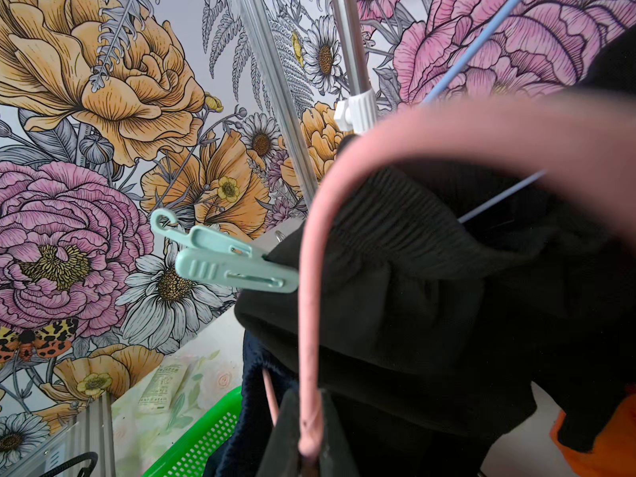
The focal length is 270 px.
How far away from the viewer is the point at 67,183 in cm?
48.6

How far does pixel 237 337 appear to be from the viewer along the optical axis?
62.7 cm

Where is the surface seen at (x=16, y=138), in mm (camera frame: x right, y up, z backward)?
(-505, 155, -433)

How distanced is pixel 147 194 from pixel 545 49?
2.257 feet

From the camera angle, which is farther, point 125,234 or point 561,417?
point 125,234

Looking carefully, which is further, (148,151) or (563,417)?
(148,151)

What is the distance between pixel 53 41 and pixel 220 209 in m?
0.387

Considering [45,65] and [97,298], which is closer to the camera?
[45,65]

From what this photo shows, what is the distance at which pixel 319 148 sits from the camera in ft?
2.369

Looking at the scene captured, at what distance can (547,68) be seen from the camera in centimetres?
32.9

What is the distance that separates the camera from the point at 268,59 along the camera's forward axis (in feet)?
2.115

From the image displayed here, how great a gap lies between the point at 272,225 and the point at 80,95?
1.583 feet

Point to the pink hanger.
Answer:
(307, 330)

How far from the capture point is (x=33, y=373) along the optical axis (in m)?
0.525

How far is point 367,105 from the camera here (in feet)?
0.873

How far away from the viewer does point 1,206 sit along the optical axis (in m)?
0.441

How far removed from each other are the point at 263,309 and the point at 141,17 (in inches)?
24.71

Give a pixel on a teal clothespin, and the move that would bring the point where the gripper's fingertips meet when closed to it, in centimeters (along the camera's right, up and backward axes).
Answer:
(222, 264), offset (-3.6, 4.4, -1.5)

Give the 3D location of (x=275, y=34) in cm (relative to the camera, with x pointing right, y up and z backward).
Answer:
(-9.7, 42.8, -61.8)
